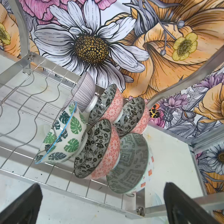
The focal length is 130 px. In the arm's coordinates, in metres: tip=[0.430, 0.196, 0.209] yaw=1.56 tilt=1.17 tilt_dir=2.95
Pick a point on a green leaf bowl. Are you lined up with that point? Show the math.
Green leaf bowl: pixel (63, 136)
Where the gripper would land if it went straight down: (62, 211)
Gap right in the image ≈ -0.031 m
Gap up in the image ≈ 0.076 m
Image right, in the arm's axes = (cos(yaw), sin(yaw)) = (cos(1.56), sin(1.56)) = (0.011, 1.000)
Image up, in the arm's axes = (-sin(yaw), cos(yaw)) = (-1.000, 0.011)
Move = gap right · image right + gap up · image up = -0.031 · (0.011, 1.000) + 0.076 · (-1.000, 0.011) = (-0.076, -0.030) m
New position = tip + move = (0.430, 0.196) + (-0.076, -0.030) = (0.354, 0.166) m
Length of the move = √((-0.076)² + (-0.030)²) = 0.082 m
Lined up (within 0.02 m)? 0.082 ≥ 0.02, so no
